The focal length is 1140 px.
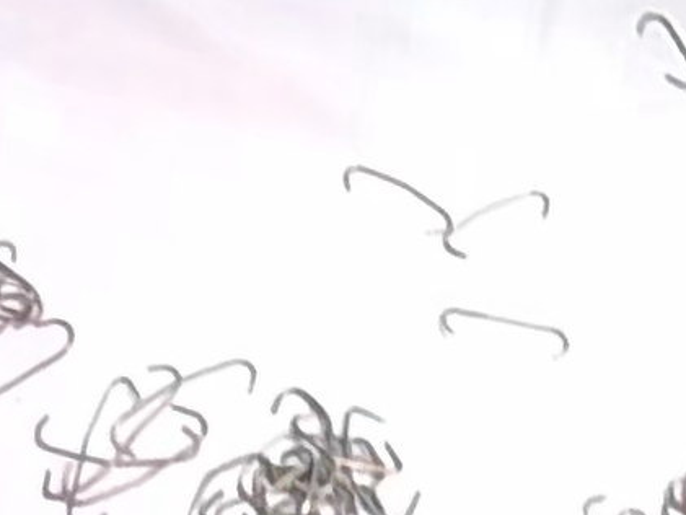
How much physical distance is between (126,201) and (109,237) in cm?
1.5

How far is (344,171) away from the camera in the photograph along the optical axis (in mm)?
402

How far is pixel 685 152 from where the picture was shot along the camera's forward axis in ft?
1.359

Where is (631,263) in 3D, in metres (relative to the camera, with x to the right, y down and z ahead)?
(0.097, 0.002, 0.393)

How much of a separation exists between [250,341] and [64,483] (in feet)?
0.239

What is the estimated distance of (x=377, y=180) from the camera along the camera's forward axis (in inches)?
15.76

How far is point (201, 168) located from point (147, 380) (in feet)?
0.266

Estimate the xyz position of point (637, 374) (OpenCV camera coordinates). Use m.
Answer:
(0.094, 0.037, 0.375)

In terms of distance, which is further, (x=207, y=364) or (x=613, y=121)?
(x=613, y=121)

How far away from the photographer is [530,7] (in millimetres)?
437

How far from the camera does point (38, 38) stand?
0.422 meters

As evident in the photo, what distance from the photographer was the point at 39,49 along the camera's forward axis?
42.0 centimetres

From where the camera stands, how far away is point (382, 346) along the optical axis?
373 mm

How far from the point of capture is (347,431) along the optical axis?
359 mm

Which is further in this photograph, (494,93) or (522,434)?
(494,93)

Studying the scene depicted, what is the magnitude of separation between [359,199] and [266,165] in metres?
0.035

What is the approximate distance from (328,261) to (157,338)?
0.063m

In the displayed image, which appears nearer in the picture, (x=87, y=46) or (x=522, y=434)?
(x=522, y=434)

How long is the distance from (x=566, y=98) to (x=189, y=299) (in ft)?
0.514

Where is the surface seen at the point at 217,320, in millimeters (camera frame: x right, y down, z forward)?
(-41, 21, 373)

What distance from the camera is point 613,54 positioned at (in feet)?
1.410
